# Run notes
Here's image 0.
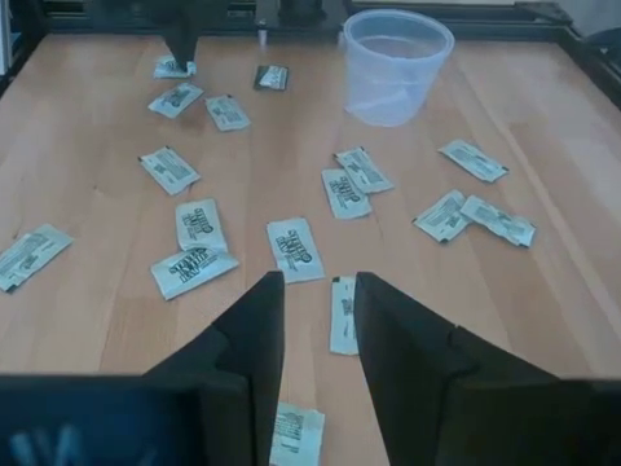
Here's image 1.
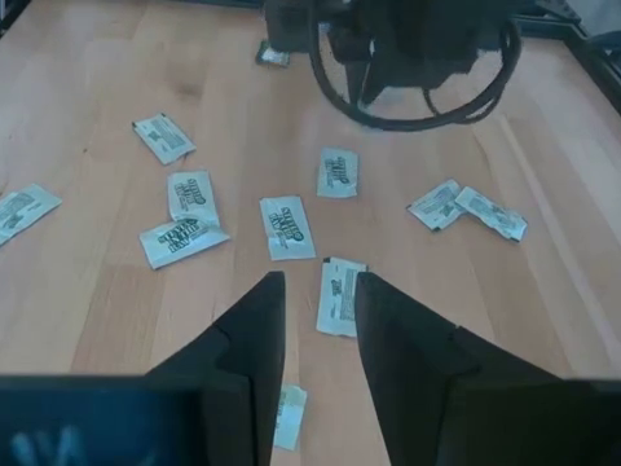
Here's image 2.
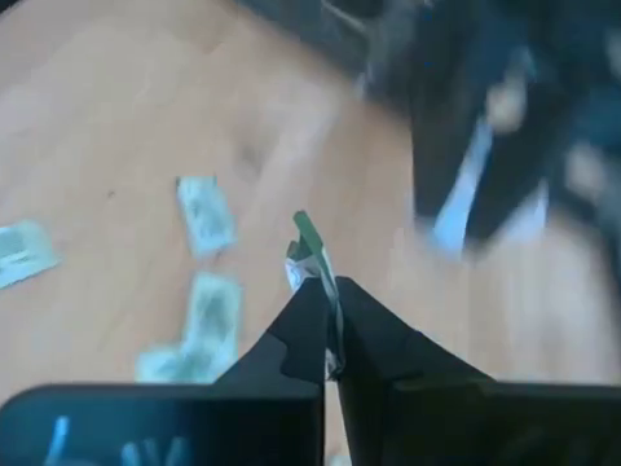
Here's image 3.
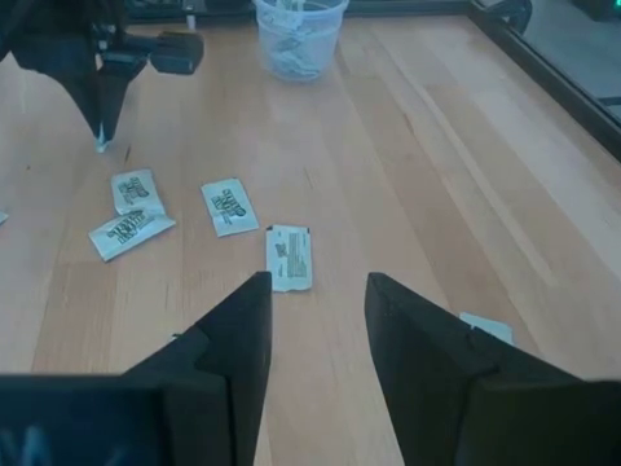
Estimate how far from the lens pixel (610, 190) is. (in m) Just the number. 0.408
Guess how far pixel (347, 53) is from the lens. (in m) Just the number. 0.548
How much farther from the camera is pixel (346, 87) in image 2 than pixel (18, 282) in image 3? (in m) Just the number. 0.194
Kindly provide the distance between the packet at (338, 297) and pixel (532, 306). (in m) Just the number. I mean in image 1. 0.148
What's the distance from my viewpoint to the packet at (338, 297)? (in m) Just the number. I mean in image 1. 0.305
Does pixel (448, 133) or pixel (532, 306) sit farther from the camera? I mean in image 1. pixel (448, 133)
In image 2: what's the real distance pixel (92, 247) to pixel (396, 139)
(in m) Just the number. 0.344
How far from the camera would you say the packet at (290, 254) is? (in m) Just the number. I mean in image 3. 0.325
